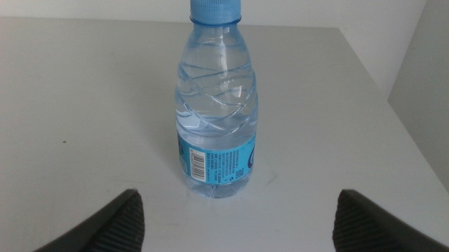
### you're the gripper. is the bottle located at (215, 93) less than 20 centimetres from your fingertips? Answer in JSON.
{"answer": true}

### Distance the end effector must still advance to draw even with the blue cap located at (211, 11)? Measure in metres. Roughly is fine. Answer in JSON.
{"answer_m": 0.10}

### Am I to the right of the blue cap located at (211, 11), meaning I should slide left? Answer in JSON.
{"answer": true}

